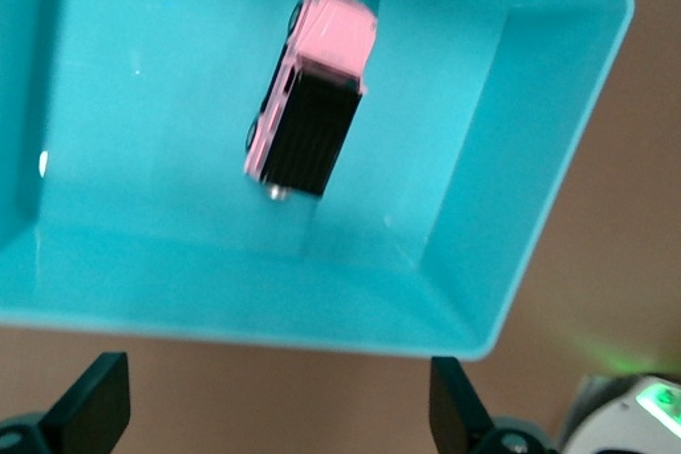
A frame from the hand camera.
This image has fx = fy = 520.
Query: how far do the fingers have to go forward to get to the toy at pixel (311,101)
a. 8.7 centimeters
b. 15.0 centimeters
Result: b
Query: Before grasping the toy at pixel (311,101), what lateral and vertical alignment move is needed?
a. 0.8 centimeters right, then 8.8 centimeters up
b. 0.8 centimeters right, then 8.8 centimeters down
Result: a
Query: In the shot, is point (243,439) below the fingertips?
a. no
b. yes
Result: b
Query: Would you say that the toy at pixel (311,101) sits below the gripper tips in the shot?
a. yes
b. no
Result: b
